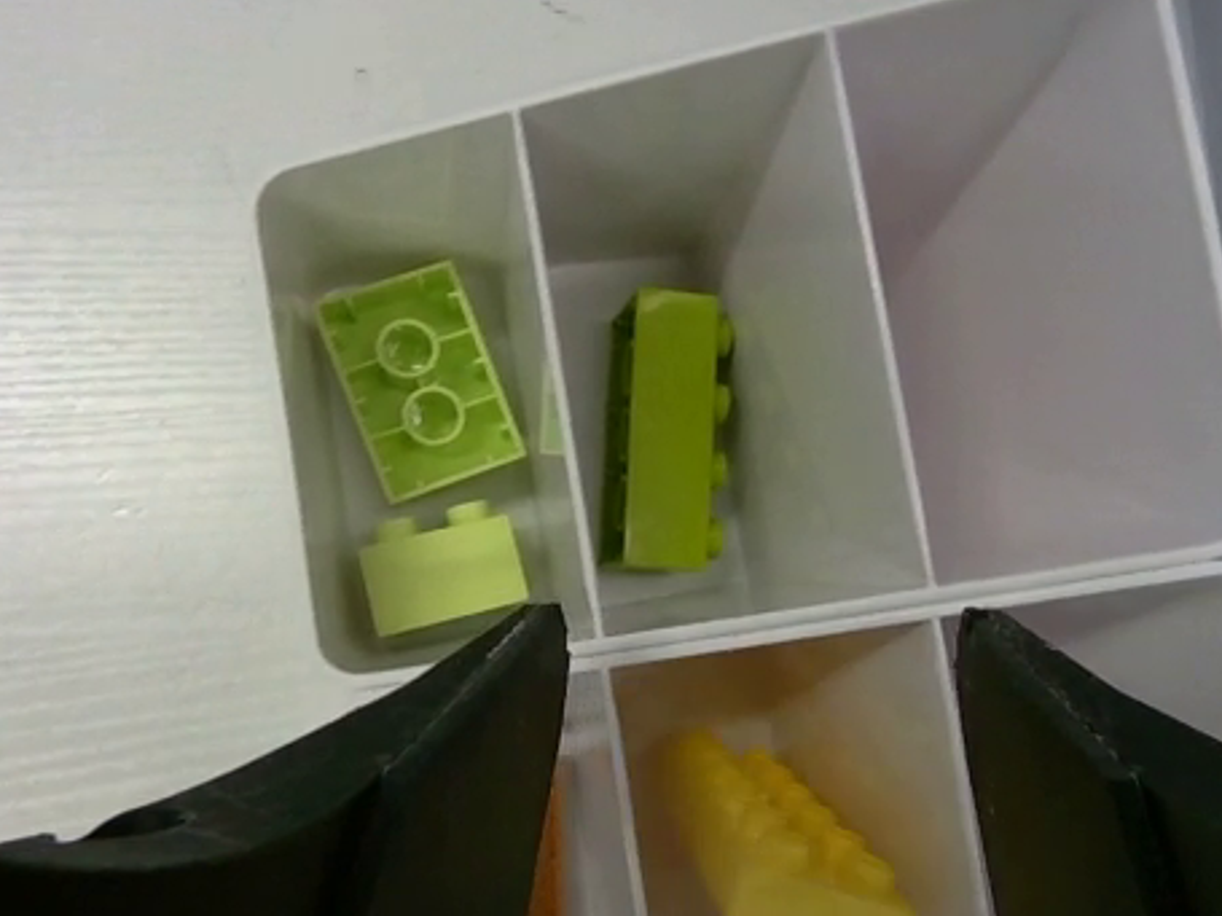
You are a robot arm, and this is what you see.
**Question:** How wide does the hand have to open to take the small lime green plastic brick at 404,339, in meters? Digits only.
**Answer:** 0.032

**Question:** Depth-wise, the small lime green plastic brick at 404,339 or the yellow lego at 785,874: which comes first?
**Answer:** yellow lego

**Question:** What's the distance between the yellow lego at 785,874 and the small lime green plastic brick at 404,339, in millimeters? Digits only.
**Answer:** 139

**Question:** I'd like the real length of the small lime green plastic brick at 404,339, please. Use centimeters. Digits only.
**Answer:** 4.6

